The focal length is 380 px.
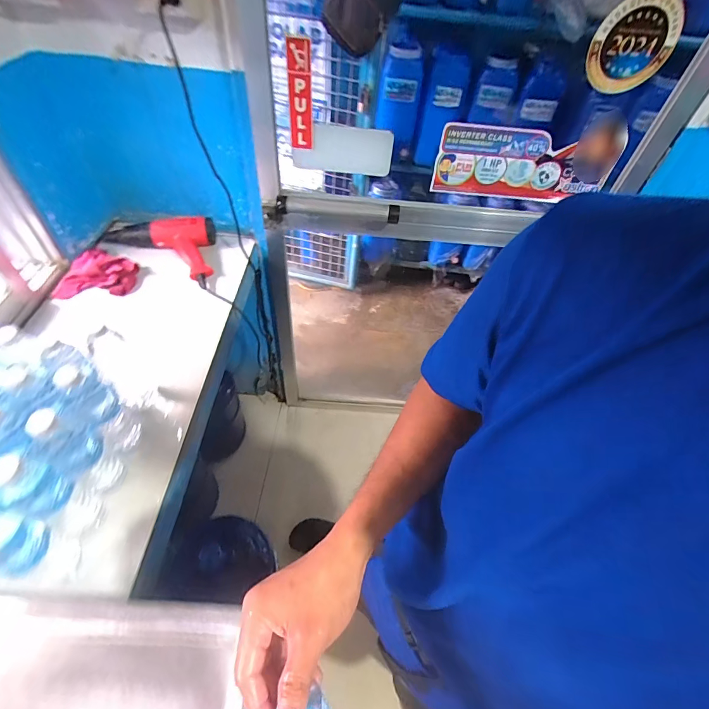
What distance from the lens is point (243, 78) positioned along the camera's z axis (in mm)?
810

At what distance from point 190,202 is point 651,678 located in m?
1.216

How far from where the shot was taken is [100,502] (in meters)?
0.589

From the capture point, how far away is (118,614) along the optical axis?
19.62 inches

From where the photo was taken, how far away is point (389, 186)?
8.107 feet

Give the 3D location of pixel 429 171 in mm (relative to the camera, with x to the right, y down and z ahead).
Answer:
(490, -1193, 2478)

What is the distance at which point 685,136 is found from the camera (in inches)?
32.64

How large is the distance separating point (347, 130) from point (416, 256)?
180.0 centimetres

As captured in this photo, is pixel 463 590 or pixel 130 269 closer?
pixel 463 590

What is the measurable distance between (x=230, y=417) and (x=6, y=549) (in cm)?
112.3

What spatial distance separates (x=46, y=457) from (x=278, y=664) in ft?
1.381

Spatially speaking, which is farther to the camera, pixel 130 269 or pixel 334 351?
pixel 334 351

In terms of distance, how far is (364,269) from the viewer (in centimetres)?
253.3

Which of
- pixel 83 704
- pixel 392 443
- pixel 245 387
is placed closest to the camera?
pixel 392 443

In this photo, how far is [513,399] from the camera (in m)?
0.228

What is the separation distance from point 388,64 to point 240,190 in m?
1.799

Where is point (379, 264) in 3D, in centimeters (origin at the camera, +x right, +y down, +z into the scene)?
(17.0, -60.8, 257.4)

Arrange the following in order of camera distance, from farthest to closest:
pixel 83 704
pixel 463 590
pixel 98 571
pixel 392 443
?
pixel 98 571
pixel 83 704
pixel 392 443
pixel 463 590

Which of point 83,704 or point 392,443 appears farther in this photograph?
point 83,704

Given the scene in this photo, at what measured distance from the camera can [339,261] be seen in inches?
95.42

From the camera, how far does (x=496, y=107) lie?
7.189ft

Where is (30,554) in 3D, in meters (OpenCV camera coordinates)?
(-0.391, 0.241, 0.457)

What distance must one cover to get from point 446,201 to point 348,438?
1.102 metres
